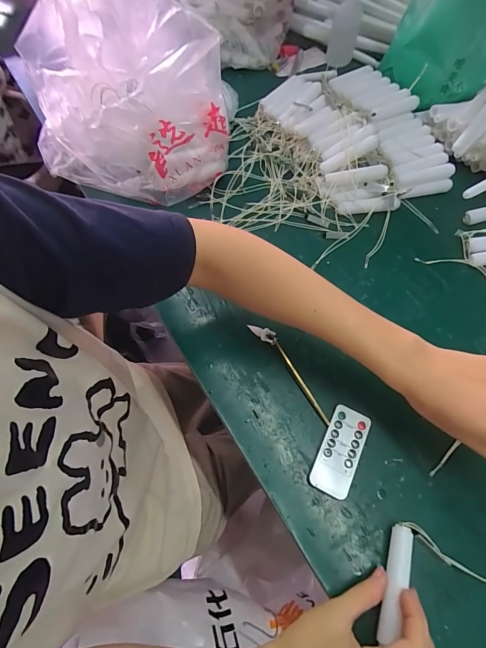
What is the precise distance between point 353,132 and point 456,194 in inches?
7.18

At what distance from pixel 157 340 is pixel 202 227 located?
86.0cm

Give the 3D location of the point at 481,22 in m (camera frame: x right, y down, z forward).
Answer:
(0.340, -0.427, 0.456)

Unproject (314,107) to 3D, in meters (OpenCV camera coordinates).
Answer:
(0.113, -0.341, 0.522)

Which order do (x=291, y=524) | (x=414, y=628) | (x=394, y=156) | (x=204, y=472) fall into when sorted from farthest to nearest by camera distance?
(x=204, y=472)
(x=394, y=156)
(x=291, y=524)
(x=414, y=628)

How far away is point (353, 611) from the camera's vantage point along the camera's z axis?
26.5 centimetres

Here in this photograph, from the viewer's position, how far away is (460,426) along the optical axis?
0.829 ft

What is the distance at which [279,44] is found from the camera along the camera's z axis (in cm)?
68.0

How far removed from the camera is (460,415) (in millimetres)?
249

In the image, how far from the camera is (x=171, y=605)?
0.525m

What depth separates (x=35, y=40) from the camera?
0.508 meters

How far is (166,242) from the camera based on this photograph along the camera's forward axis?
0.270m

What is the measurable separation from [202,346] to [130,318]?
0.870m

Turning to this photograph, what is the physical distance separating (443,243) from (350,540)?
38.6 centimetres

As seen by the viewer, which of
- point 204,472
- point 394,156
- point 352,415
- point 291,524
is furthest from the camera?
point 204,472

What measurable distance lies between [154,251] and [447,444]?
1.109ft

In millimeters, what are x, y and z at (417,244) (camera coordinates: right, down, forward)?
(243, -110, 456)

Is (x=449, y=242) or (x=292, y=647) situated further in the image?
(x=449, y=242)

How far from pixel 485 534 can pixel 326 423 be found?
6.72 inches

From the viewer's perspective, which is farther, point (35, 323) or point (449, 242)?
point (449, 242)

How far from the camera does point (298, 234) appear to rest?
47.0 centimetres

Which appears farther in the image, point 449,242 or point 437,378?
point 449,242

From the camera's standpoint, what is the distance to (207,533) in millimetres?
531
